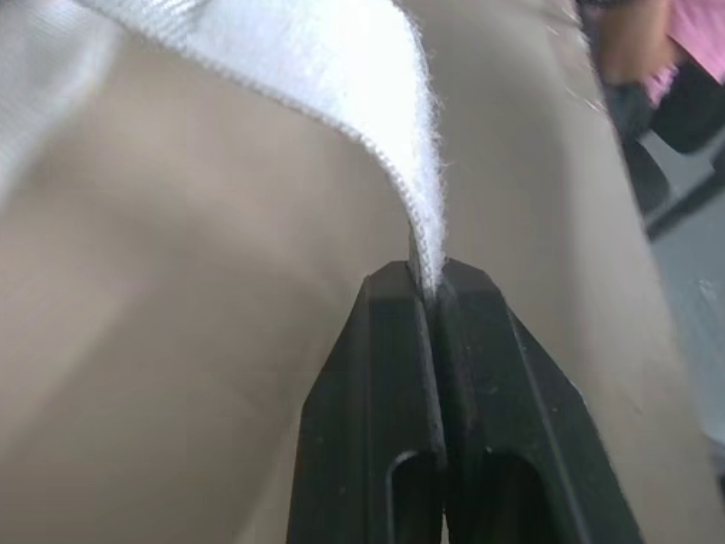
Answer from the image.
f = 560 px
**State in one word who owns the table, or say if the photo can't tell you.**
Unknown

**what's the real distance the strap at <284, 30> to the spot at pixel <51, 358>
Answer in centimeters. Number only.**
7.3

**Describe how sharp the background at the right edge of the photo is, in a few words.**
Blurry and out of focus.

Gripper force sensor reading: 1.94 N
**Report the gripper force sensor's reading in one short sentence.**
The gripper force sensor reads 1.94 N.

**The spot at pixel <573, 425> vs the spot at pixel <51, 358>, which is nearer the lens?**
spot at pixel <573, 425>

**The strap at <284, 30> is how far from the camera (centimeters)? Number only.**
6.9

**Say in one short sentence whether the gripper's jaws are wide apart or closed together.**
The gripper's jaws are closed together, with white fabric pinched between them.

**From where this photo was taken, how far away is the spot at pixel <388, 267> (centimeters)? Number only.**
8.4

